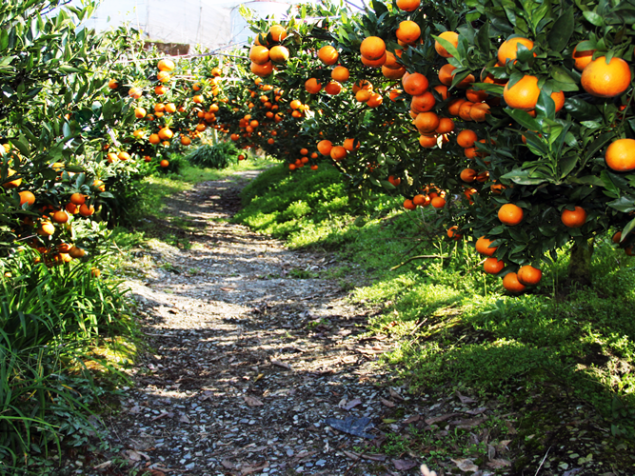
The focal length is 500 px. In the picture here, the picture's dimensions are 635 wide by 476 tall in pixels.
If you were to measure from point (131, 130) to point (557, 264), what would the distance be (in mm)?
5359

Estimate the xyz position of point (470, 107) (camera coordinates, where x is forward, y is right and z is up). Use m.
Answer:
(2.16, 0.66, 0.56)

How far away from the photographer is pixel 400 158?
3493 mm

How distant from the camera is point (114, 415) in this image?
3.16 m

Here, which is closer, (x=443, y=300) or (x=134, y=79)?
(x=443, y=300)

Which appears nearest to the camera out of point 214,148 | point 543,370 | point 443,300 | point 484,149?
point 484,149

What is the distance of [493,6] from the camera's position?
174 centimetres

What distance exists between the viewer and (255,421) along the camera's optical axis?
3.30m

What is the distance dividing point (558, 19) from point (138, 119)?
628cm

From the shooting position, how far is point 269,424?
3265 mm

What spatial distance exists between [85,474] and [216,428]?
84cm

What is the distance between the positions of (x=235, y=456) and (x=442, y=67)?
238 cm

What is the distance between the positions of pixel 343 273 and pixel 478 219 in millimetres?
4489

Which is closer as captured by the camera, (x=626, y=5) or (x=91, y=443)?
(x=626, y=5)

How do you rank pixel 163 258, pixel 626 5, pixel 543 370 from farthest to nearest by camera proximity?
pixel 163 258 > pixel 543 370 > pixel 626 5

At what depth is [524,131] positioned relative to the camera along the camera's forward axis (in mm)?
1612

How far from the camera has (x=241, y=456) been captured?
292cm

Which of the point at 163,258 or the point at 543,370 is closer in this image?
the point at 543,370

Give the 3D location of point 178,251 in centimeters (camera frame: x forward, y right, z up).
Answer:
(802, -224, -22)

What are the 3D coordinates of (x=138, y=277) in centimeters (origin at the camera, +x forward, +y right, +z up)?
(619, -223, -49)

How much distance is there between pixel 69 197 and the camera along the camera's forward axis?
12.0ft

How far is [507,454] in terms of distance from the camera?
2638 millimetres

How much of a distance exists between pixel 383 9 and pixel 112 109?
5.04 feet
